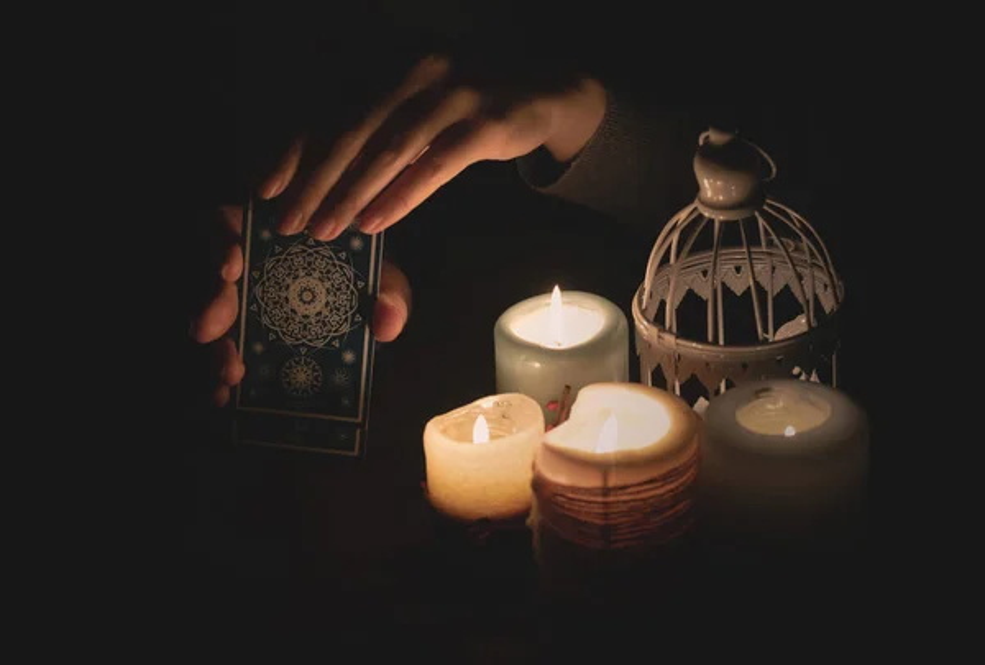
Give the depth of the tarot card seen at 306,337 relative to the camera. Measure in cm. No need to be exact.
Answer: 84 centimetres
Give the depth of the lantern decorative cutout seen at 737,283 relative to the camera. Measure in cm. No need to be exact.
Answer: 88 centimetres
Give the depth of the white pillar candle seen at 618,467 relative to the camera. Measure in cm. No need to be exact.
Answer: 68 centimetres
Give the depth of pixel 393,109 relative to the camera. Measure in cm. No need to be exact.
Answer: 88 centimetres
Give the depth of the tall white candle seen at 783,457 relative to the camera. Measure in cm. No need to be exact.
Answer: 69 centimetres
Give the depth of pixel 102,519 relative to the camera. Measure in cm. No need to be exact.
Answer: 86 centimetres
